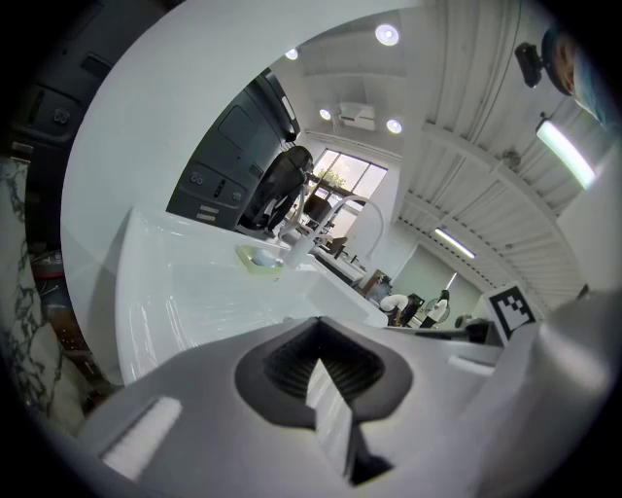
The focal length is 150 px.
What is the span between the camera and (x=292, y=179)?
1221mm

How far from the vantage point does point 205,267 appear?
0.737 ft

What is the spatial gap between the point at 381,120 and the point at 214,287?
613.5 centimetres

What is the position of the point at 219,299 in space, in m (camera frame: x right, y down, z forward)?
(-0.195, 0.105, 0.266)

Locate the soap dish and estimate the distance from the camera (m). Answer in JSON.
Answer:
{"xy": [259, 258], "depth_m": 0.345}

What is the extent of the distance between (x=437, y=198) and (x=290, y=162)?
326.2 cm

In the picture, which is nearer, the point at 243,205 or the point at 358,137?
the point at 243,205

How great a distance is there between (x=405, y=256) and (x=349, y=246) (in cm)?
201.6

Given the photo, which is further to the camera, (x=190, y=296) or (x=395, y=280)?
(x=395, y=280)

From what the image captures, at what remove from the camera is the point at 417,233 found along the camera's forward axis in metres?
4.48

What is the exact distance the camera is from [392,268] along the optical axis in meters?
4.71

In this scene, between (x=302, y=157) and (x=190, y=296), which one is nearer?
(x=190, y=296)

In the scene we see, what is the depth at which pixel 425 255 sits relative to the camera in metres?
4.50

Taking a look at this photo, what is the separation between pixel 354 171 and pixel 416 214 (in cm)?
302.6

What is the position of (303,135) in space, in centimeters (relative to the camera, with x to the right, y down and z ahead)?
(-43.3, -527.2, 585.3)

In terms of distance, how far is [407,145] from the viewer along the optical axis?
5.764 ft

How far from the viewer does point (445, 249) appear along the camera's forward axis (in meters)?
4.17

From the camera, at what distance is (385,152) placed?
14.203 feet
